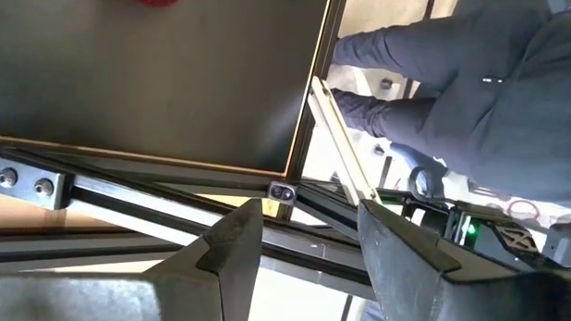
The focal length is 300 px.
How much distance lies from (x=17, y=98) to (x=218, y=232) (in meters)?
0.18

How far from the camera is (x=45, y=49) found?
180 mm

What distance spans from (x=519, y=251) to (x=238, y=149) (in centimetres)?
32.4

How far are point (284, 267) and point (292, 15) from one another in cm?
23.3

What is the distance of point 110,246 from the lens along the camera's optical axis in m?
0.21

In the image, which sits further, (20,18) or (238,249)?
(20,18)

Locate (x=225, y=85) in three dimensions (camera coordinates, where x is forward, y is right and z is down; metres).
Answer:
(0.257, -0.051, -0.064)

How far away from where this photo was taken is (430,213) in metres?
0.42

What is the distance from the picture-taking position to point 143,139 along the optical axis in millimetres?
226

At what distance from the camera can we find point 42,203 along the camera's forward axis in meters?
0.15

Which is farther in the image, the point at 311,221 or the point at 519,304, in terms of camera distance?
the point at 311,221

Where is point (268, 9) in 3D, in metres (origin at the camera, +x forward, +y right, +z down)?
(0.265, -0.015, -0.133)

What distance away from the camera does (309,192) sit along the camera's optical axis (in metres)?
0.27

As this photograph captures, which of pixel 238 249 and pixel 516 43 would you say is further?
pixel 516 43

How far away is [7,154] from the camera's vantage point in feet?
0.49

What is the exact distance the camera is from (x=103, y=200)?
0.15 metres

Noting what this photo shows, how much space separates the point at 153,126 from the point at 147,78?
3.5cm
